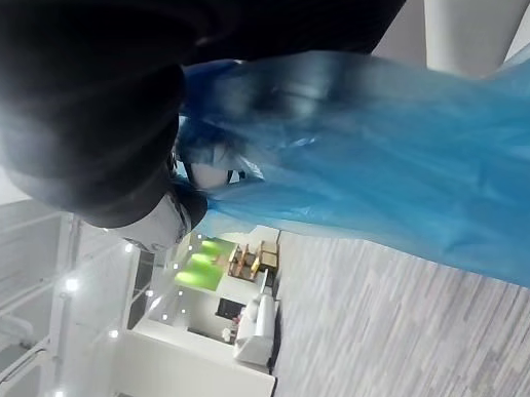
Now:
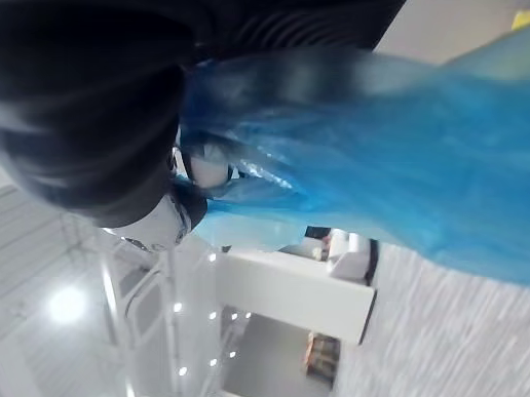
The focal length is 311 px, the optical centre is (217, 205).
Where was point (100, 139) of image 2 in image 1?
on the gripper
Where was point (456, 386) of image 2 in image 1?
out of view
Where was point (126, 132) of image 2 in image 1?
on the gripper
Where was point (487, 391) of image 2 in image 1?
out of view
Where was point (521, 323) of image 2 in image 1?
out of view
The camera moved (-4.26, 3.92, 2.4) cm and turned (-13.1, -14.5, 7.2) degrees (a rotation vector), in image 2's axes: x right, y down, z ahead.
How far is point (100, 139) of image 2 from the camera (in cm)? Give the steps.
Same point in image 1: it moves with the camera, so can't triangulate
Estimated depth ≈ 4.8 cm
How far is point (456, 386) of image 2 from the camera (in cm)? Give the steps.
Same point in image 1: out of view, so can't triangulate
Estimated depth ≈ 174.3 cm
